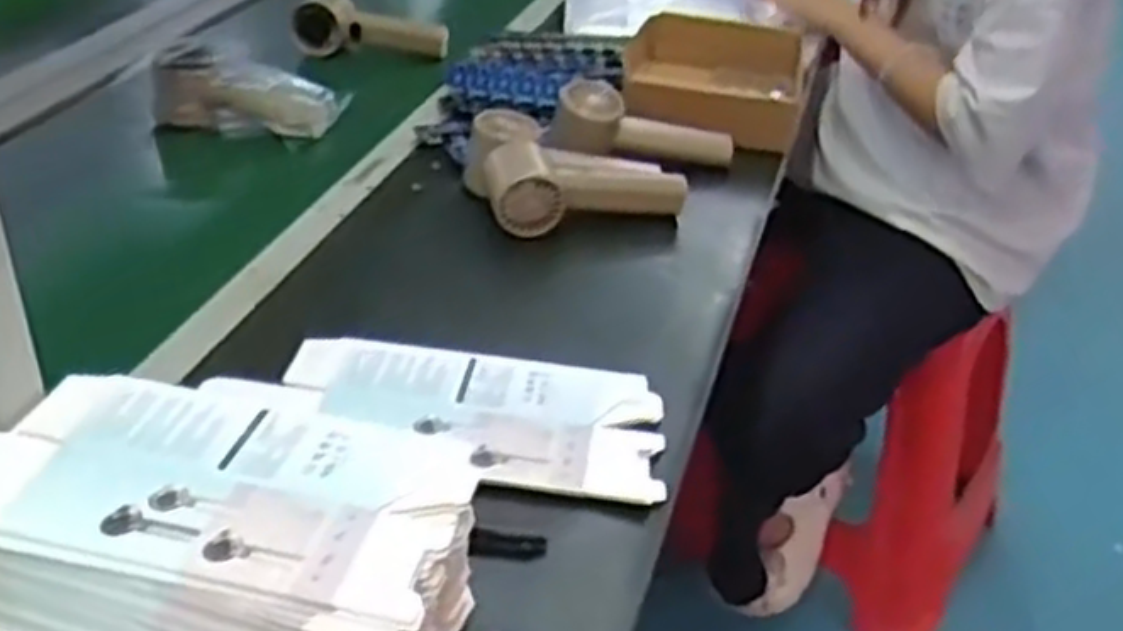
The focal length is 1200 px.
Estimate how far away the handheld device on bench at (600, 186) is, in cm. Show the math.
Opposite edges: (482, 172), (681, 212)
True size ≈ 16.0 cm
Size in the image = √((681 − 482)² + (212 − 172)²) = 203 px
Depth = focal length × true size ÷ size in the image = 1200 × 16.0 ÷ 203 = 94.6 cm
